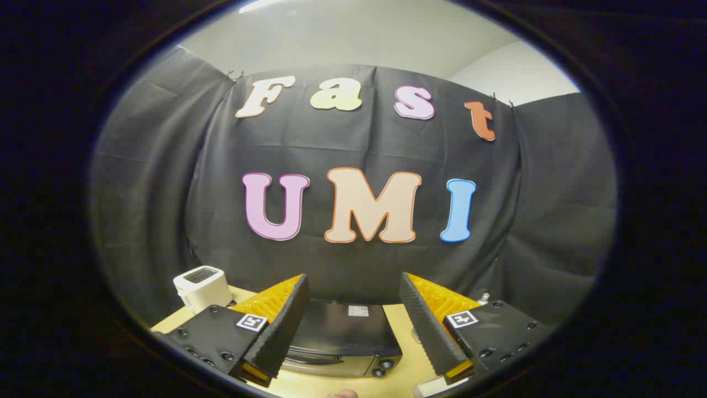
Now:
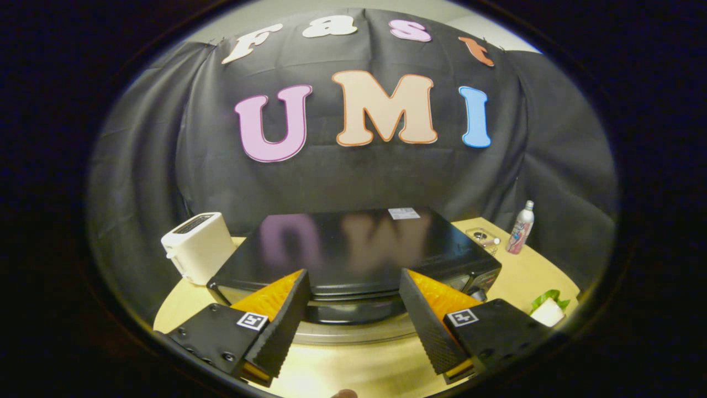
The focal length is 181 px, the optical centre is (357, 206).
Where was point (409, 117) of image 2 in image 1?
[390, 219]
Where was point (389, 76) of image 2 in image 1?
[380, 172]
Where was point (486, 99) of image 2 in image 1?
[474, 189]
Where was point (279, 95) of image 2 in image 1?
[281, 180]
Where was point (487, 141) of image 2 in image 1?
[466, 235]
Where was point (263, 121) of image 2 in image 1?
[265, 201]
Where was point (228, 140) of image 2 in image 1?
[235, 205]
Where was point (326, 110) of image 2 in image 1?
[320, 204]
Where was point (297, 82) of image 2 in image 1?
[297, 170]
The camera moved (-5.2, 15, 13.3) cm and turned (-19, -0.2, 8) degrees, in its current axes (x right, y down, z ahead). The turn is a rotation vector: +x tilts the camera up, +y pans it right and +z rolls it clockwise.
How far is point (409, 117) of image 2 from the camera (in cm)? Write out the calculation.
In image 1: (390, 219)
Lens distortion: too large to triangulate
Depth by eye ≈ 53.0 cm
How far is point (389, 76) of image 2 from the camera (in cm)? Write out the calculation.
In image 1: (380, 172)
Lens distortion: too large to triangulate
Depth by eye ≈ 46.2 cm
